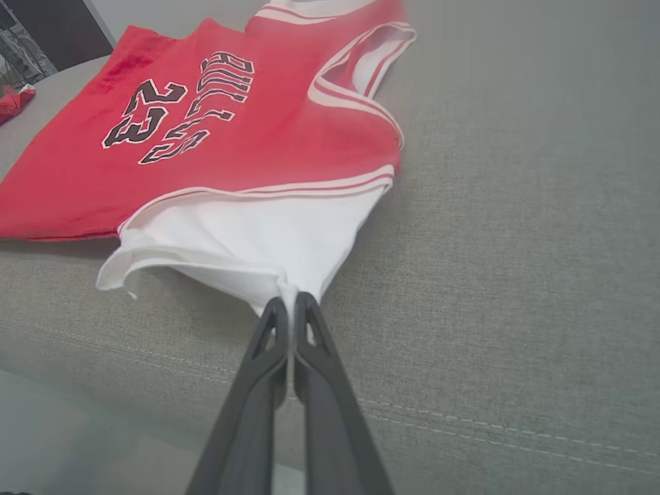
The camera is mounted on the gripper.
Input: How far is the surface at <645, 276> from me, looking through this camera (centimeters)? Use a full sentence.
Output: The surface at <645, 276> lies at roughly 16.8cm from the camera.
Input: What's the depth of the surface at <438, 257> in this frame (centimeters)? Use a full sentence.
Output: The scene depth at the surface at <438, 257> is 19.1cm.
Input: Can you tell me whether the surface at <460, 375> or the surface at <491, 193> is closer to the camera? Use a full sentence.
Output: Of the surface at <460, 375> and the surface at <491, 193>, the camera is closer to the surface at <460, 375>.
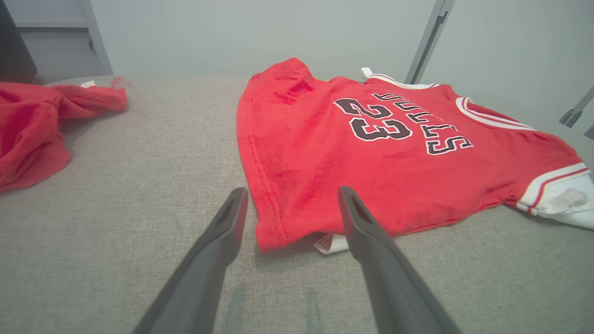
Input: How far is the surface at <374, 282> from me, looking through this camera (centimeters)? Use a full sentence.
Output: The surface at <374, 282> lies at roughly 6.7cm from the camera.
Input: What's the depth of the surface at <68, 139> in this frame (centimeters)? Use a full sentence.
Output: The scene depth at the surface at <68, 139> is 23.1cm.
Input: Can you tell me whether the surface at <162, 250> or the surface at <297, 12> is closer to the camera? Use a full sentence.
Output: Of the surface at <162, 250> and the surface at <297, 12>, the camera is closer to the surface at <162, 250>.
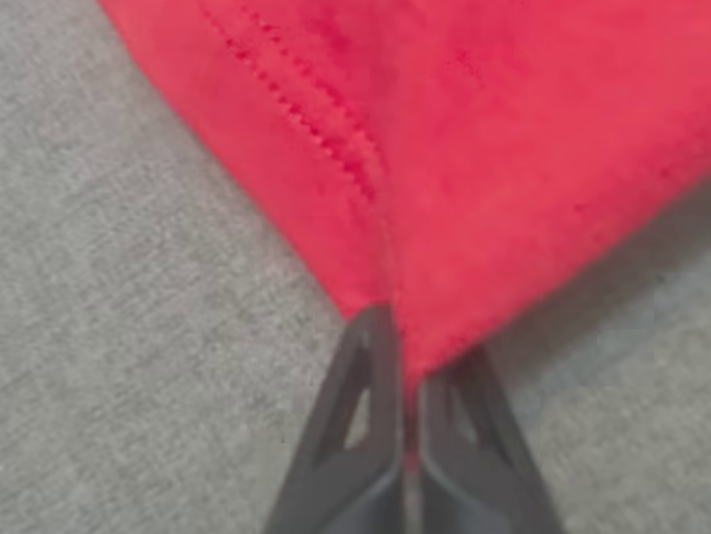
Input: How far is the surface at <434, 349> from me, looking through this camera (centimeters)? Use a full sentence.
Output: The surface at <434, 349> lies at roughly 9.3cm from the camera.
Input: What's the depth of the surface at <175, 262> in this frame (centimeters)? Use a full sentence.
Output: The scene depth at the surface at <175, 262> is 12.3cm.
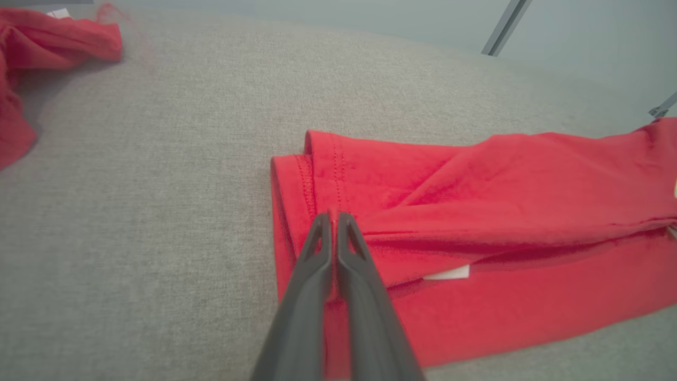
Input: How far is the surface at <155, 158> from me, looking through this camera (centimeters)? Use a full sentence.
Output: The surface at <155, 158> lies at roughly 14.9cm from the camera.
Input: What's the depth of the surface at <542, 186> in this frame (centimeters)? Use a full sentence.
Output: The scene depth at the surface at <542, 186> is 17.5cm.
